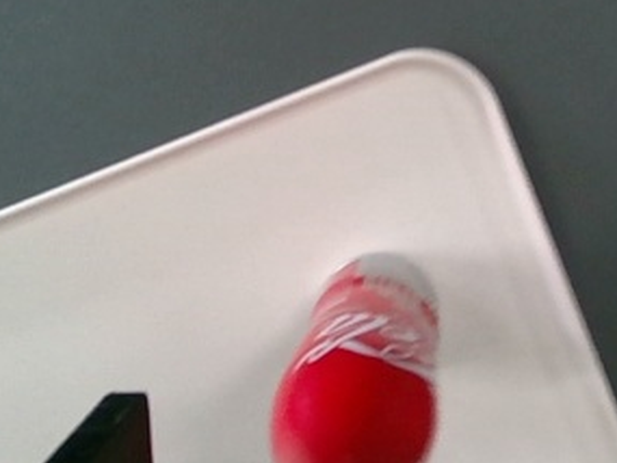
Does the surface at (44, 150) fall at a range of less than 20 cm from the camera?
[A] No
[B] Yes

A

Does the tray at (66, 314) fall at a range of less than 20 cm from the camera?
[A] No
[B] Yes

A

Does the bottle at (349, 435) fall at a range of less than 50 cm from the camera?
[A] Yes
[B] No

A

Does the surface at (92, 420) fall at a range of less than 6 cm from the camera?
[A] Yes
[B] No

B

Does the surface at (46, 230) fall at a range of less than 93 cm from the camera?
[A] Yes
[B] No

A

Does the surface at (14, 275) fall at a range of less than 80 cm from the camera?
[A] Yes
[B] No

A

